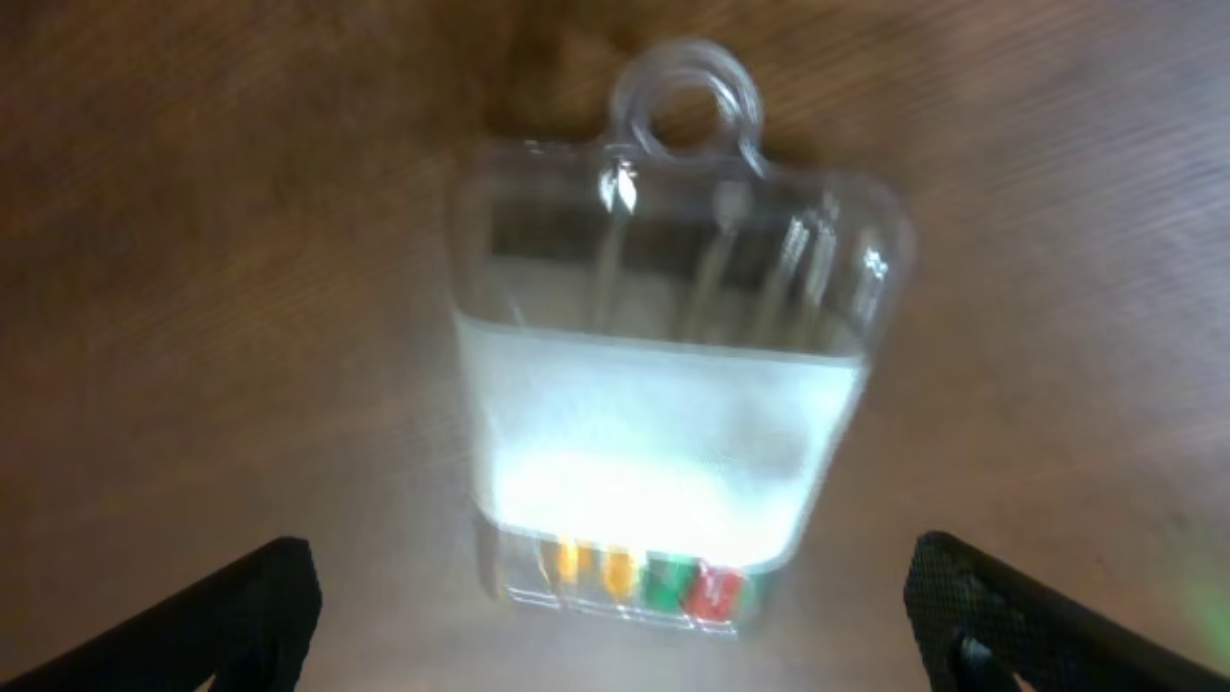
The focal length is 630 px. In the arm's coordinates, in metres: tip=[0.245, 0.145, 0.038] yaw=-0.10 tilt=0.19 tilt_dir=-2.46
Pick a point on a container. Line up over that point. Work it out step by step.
Container: at (677, 277)
Going straight down, the gripper lands at: (629, 466)
Error right in the image ≈ 0.006 m
Error up in the image ≈ 0.025 m
Image right, in the arm's axes = (cos(yaw), sin(yaw)) = (cos(-0.10), sin(-0.10)) = (0.995, -0.100)
Image up, in the arm's axes = (-sin(yaw), cos(yaw)) = (0.100, 0.995)
Move = error right × image right + error up × image up = 0.006 × (0.995, -0.100) + 0.025 × (0.100, 0.995) = (0.008, 0.024) m
Target = tip + move = (0.245, 0.145) + (0.008, 0.024) = (0.253, 0.169) m
Distance to move = √(0.008² + 0.024²) = 0.025 m
Already lined up (within 0.02 m)? 0.025 ≥ 0.02, so no
